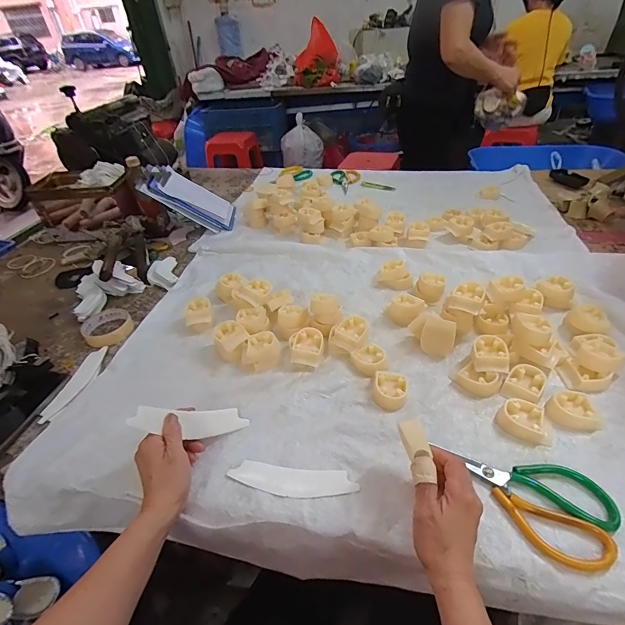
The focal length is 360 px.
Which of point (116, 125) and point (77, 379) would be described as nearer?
point (77, 379)

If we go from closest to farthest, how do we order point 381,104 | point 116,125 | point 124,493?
point 124,493, point 116,125, point 381,104

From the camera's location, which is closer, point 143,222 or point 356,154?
point 143,222

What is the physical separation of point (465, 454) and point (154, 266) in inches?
28.98

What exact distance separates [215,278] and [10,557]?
0.554 metres

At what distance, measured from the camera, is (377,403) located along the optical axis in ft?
1.672

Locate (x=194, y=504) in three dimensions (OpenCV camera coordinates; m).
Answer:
(-0.139, 0.227, 0.426)

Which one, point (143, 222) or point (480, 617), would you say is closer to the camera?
point (480, 617)

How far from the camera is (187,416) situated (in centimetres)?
45.7

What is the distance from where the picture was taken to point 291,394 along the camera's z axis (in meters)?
0.528

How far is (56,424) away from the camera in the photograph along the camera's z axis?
50.7 cm

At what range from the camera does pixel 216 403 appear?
517 mm

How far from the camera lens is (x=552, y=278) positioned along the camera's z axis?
662 mm

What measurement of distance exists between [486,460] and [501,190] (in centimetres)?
95.7

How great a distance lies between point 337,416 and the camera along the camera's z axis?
500 millimetres

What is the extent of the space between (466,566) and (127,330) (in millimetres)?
618

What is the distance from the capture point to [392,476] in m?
0.424

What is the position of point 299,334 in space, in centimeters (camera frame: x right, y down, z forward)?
(-2.0, 3.6, 58.4)

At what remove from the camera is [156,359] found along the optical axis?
23.78 inches

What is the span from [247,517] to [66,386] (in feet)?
1.202

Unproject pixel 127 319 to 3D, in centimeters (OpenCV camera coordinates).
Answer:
(-34.8, 1.4, 68.0)

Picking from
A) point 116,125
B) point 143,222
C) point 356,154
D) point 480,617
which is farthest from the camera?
point 356,154

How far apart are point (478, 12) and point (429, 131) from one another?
0.523 m
